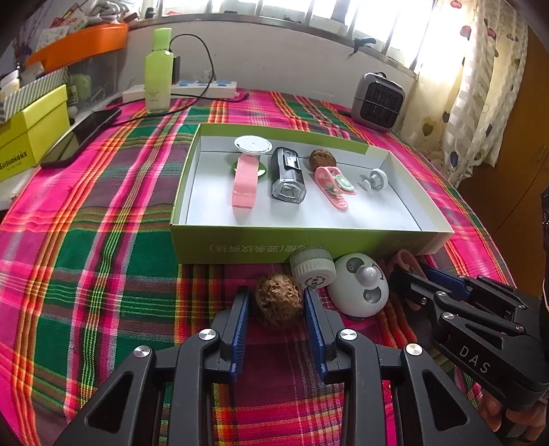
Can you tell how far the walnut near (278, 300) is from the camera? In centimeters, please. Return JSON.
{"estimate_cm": 10.3}
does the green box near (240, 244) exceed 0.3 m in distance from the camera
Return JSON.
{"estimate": false}
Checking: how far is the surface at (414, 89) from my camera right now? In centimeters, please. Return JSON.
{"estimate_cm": 57.2}
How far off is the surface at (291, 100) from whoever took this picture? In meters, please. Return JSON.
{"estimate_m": 0.466}
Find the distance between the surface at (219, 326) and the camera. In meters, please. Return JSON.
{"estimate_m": 0.083}
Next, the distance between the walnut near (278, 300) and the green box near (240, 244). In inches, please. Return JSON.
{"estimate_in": 1.5}
